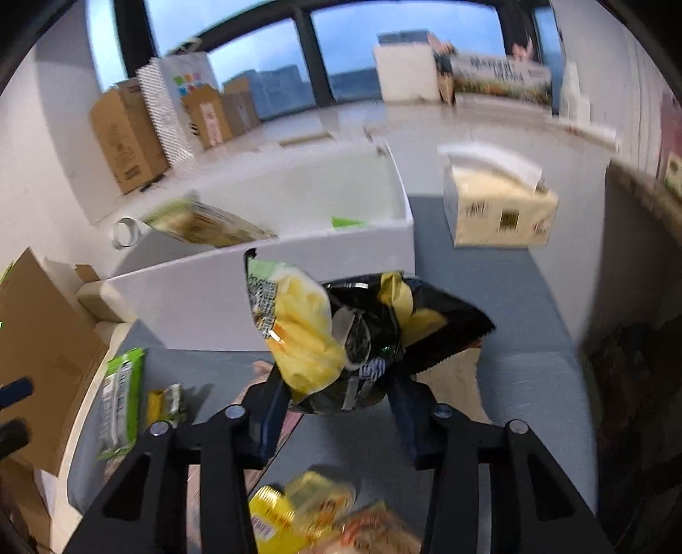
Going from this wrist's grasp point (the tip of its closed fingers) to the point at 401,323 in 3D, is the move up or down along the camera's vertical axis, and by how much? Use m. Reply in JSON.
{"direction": "up", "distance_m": 0.025}

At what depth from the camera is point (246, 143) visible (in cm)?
46.9

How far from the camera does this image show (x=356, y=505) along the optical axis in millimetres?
134

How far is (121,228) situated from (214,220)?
20.28 inches

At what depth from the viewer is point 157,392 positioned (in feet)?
0.599

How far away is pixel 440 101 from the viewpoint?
521 millimetres

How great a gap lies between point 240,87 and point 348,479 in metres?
1.065

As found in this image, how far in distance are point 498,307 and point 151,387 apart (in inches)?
15.06

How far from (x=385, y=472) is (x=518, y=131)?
18.09 inches

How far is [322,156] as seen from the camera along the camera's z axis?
0.291 m

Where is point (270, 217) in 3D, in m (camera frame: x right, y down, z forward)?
(-0.095, -0.111, 0.357)

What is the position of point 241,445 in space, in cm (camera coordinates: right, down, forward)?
(-2.9, 4.6, 6.6)

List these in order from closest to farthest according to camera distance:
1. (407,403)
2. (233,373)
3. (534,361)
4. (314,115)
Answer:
(407,403) < (534,361) < (233,373) < (314,115)

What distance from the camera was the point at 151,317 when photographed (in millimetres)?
223

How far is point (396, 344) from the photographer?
0.342ft

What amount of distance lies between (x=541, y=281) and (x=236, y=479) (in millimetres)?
314

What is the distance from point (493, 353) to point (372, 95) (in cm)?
90.6

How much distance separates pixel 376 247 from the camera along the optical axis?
145mm

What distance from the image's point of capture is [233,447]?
0.062 meters

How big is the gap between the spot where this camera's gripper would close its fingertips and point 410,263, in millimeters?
74

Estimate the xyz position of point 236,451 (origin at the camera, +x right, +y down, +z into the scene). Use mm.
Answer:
(-29, 46, 63)

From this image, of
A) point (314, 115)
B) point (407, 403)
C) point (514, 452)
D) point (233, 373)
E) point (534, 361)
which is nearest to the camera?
point (514, 452)

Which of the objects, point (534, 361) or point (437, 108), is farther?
point (437, 108)

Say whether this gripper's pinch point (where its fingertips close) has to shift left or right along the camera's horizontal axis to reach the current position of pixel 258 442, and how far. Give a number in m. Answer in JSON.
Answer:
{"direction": "left", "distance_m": 0.025}

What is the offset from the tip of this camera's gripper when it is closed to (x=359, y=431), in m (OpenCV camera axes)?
(0.016, 0.063, 0.043)

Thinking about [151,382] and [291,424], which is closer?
[291,424]

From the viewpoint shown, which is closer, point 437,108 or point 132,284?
point 132,284
